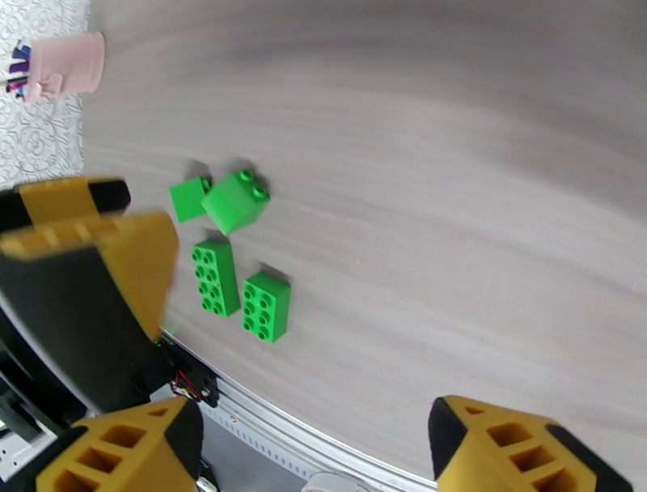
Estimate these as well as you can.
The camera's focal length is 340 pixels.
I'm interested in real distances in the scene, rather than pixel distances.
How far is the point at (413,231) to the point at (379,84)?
Approximately 85 millimeters.
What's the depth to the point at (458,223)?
Approximately 173 millimeters.
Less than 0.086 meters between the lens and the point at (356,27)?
No.
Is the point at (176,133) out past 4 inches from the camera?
Yes.
